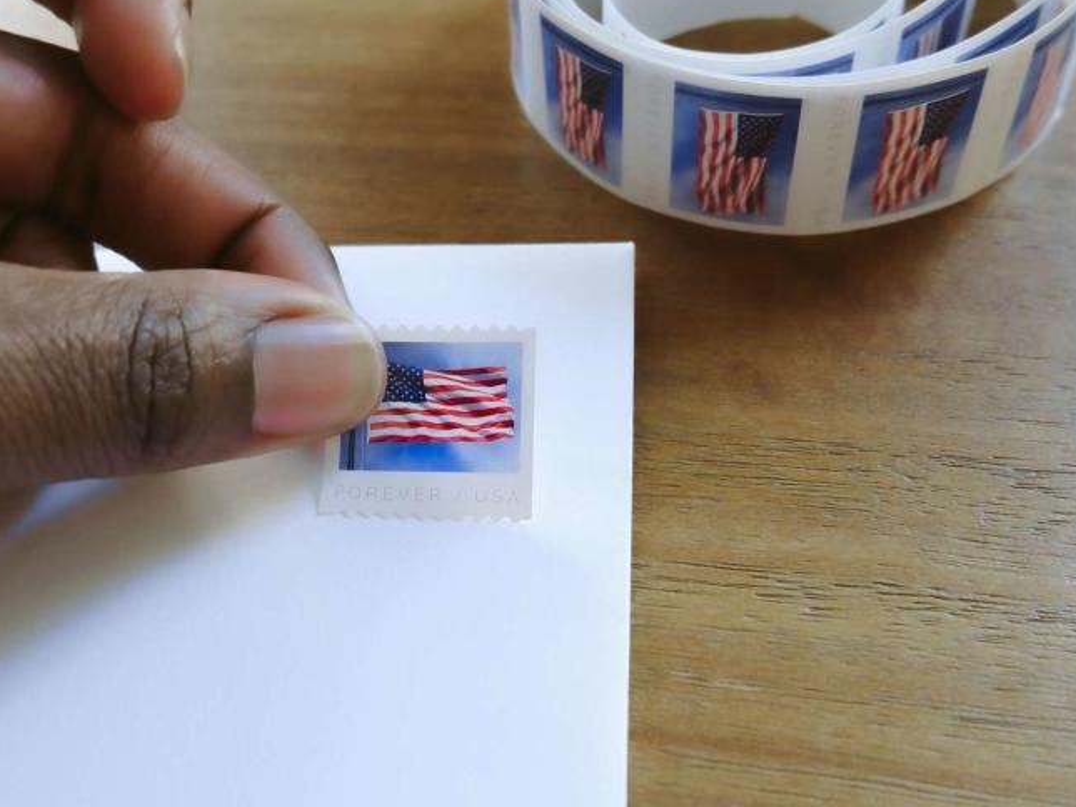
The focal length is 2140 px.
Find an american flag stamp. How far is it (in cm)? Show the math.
Location: (442, 431)
Edges: (322, 512), (532, 344)
Size in pixels = √((532 - 322)² + (512 - 344)²) = 269 px
Real size ≈ 2.9 cm
Depth = focal length · real size / size in pixels = 2140 · 2.9 / 269 = 23.1 cm
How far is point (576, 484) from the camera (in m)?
0.227
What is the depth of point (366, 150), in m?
0.264
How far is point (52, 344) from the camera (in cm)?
20.1
